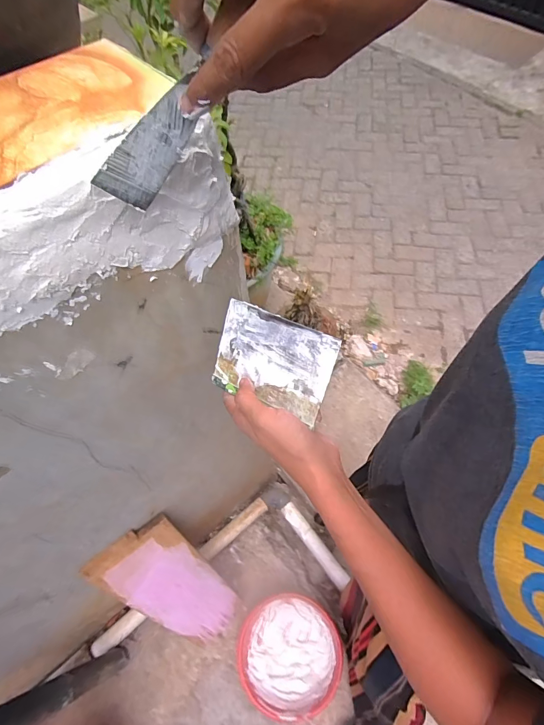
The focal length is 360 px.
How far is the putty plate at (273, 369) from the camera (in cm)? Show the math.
Edges: (219, 341), (328, 385)
Actual size ≈ 10.6 cm
Size in the image = sqrt((328 - 219)^2 + (385 - 341)^2) = 118 px
Depth = focal length * actual size / size in the image = 360 * 10.6 / 118 = 32.3 cm
